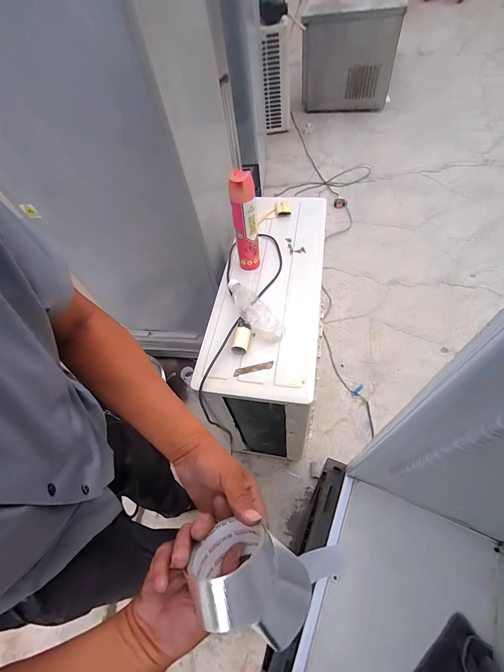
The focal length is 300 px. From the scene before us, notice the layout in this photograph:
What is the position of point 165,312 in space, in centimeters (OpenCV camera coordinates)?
(-34.9, -9.6, 120.1)

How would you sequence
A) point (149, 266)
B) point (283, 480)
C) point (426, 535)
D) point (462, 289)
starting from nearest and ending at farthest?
point (426, 535) < point (149, 266) < point (283, 480) < point (462, 289)

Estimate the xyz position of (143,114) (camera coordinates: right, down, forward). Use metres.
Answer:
(-0.226, -0.463, 0.622)

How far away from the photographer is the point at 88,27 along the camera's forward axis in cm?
53.5

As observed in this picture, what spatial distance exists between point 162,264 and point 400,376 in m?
1.193

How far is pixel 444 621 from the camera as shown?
0.736 m

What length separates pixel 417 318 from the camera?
161.8cm

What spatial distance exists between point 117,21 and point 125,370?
605mm

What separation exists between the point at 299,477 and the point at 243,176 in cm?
112.4

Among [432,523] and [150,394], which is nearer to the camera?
[150,394]

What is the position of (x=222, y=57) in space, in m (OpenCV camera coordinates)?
(-0.095, -0.891, 0.953)

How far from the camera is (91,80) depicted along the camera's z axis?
0.602 meters

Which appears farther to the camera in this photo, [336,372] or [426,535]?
[336,372]

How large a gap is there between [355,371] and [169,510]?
1006mm

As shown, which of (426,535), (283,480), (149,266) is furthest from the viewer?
(283,480)

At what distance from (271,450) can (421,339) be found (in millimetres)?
978

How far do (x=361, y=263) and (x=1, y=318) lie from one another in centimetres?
192.5

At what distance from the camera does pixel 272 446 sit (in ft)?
3.662

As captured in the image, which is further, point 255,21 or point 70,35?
point 255,21

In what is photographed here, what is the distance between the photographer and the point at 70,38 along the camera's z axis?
55.6cm

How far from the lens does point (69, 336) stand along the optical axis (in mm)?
372

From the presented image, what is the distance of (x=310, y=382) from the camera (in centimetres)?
69.9

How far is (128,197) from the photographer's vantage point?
0.845 metres
